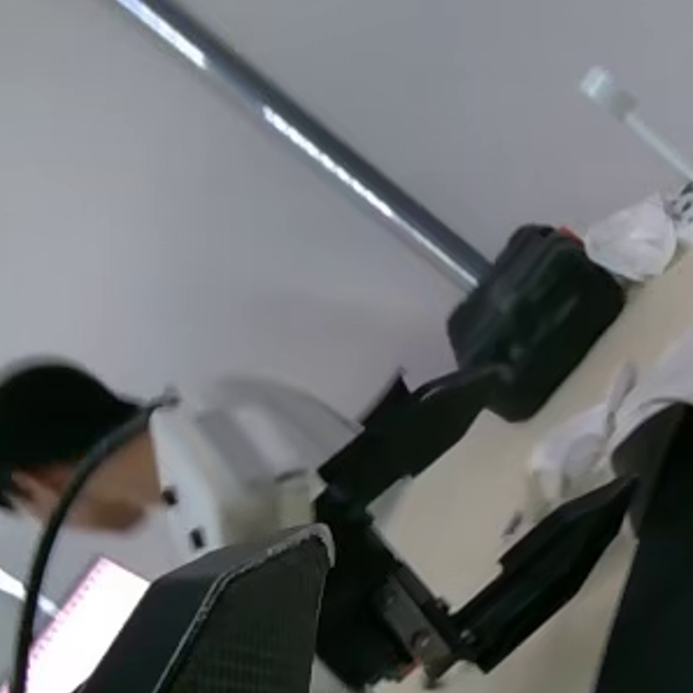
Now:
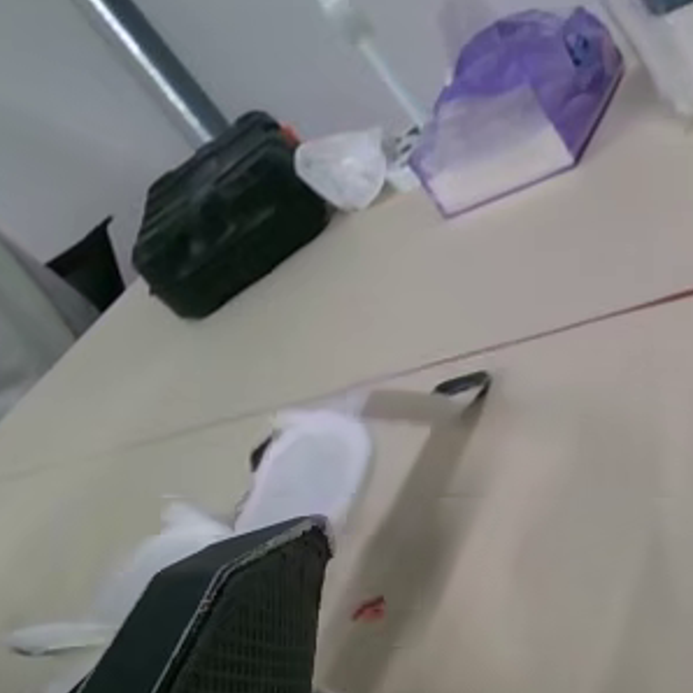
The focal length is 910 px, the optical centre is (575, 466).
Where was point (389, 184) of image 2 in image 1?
[682, 243]
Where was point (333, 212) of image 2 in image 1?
[629, 286]
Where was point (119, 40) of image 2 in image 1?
[386, 210]
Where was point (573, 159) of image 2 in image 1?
out of view
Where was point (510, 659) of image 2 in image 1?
out of view
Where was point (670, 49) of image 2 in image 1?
out of view
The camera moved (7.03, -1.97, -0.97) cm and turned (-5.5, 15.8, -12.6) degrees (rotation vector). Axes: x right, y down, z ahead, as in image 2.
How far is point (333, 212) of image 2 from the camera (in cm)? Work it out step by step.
In image 1: (629, 286)
Lens distortion: small
Without the rotation = (629, 286) rotated by (5.5, -15.8, 12.6) degrees = (425, 178)
Disparity in x = 425 − 333 = 92 px
Pixels from centre = 425 − 575 = -150 px
Depth = (focal length × move right − pixels from centre × move ahead) / disparity = (910 × 7.03 − (-150) × (-0.97)) / 92 = (6397.3 − 145.5) / 92 = 6251.8 / 92 = 68.0 cm
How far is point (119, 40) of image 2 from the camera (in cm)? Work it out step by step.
In image 1: (386, 210)
Lens distortion: too large to triangulate
Estimated depth ≈ 101.6 cm
